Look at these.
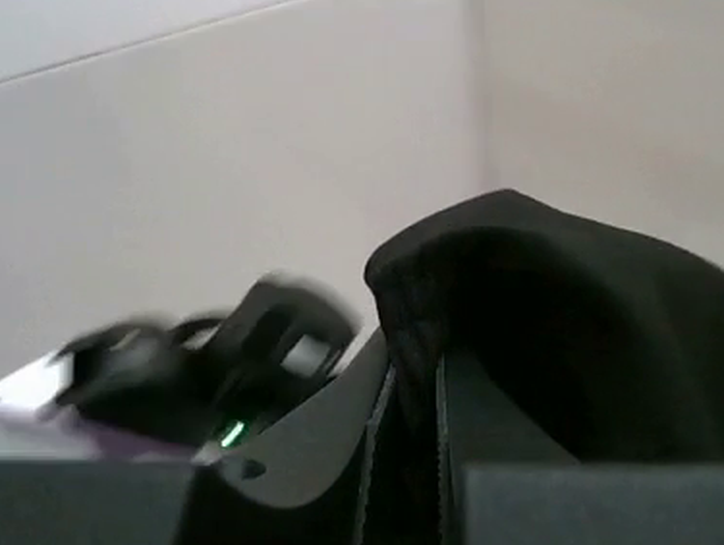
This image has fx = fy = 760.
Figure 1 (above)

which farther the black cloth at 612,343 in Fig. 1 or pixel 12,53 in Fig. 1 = pixel 12,53 in Fig. 1
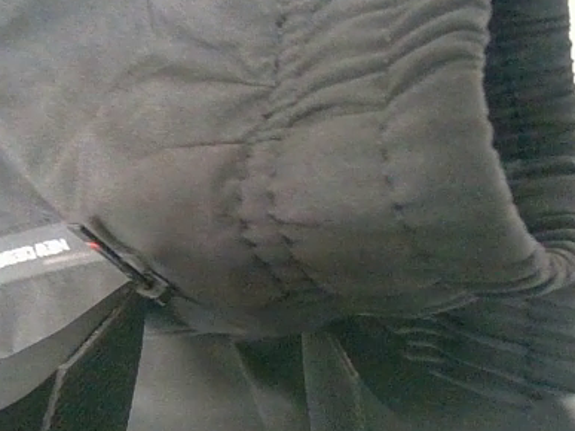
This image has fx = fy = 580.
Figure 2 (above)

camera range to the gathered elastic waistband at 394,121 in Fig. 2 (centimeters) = 9.0
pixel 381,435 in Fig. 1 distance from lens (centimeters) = 9.0
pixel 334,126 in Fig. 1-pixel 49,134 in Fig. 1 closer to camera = pixel 49,134 in Fig. 1
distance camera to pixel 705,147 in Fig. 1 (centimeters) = 64.7
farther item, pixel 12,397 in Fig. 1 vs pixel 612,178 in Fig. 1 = pixel 612,178 in Fig. 1
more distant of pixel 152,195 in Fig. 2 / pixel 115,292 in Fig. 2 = pixel 115,292 in Fig. 2
